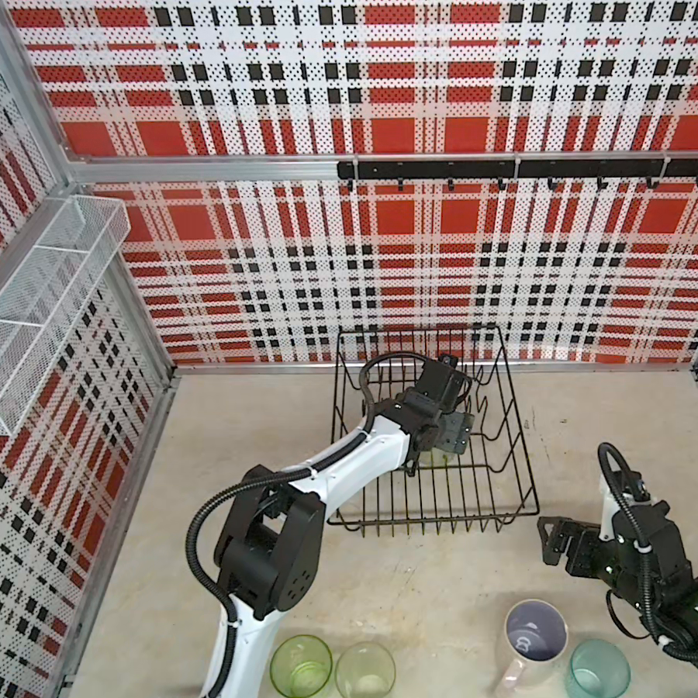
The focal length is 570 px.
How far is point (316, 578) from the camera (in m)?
0.61
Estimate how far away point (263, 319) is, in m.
1.20
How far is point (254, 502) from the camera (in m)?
0.57
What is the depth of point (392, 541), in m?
0.96
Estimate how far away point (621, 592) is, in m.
0.67
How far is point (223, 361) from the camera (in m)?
1.28
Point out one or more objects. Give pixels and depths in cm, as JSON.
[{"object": "green glass cup", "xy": [302, 662], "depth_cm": 83.2}, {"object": "pale green glass cup", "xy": [365, 663], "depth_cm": 73.9}]
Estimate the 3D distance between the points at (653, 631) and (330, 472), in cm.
37.3
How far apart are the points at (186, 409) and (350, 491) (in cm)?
69.4
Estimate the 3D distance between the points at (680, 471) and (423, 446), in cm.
58.9
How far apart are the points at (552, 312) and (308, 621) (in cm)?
77.8
